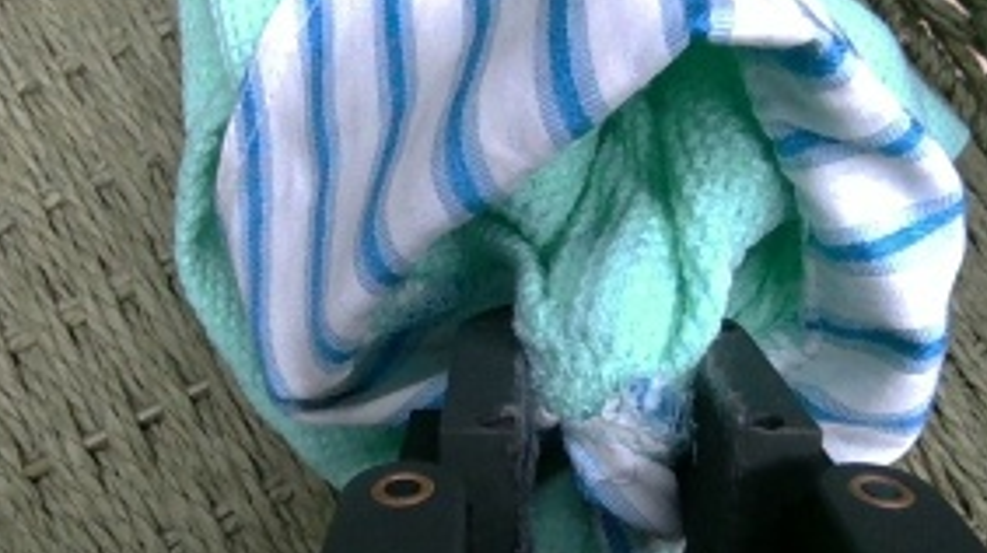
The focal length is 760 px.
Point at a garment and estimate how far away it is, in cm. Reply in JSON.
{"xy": [551, 113], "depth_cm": 7.8}
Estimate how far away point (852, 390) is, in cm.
10.3
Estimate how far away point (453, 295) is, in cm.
10.3
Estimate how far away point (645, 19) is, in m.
0.073
